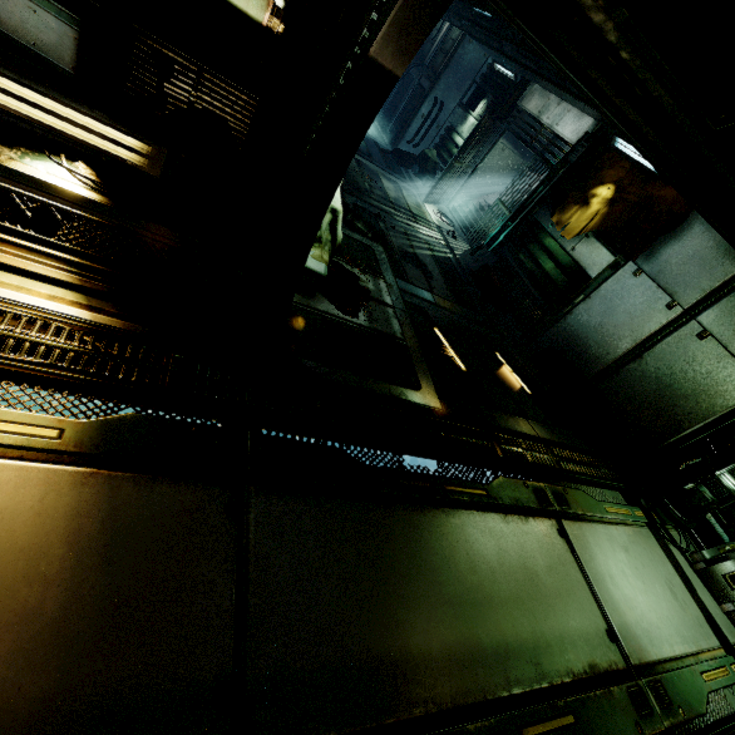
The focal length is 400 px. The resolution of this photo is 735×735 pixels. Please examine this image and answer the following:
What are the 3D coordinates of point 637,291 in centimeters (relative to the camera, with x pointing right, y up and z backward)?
(533, 151, -801)

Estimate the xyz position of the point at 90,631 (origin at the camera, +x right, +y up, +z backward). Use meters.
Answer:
(-1.30, -1.23, -1.88)

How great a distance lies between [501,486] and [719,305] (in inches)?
223

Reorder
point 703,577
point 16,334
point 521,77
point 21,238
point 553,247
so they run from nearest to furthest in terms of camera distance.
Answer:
point 16,334 < point 21,238 < point 703,577 < point 553,247 < point 521,77

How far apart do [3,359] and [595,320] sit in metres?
9.43

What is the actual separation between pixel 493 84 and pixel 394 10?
46.7 ft

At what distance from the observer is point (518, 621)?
11.0 feet

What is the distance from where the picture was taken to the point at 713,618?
5.05 m

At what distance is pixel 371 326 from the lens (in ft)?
16.4

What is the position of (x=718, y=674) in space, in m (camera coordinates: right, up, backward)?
(3.63, -3.18, -4.31)

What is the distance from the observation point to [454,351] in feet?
21.5

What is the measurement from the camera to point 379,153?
562 inches

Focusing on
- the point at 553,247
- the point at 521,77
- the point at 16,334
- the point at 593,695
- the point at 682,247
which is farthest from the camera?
the point at 521,77

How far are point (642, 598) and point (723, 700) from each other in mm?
1111

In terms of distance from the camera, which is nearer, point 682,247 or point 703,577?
point 703,577

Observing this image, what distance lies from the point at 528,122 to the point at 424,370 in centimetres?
1076

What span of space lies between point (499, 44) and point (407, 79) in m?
6.35

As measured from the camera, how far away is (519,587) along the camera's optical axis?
359 centimetres

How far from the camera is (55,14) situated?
2862 millimetres

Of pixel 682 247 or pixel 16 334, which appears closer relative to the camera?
pixel 16 334

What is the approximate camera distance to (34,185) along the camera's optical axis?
289cm

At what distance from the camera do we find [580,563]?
429cm
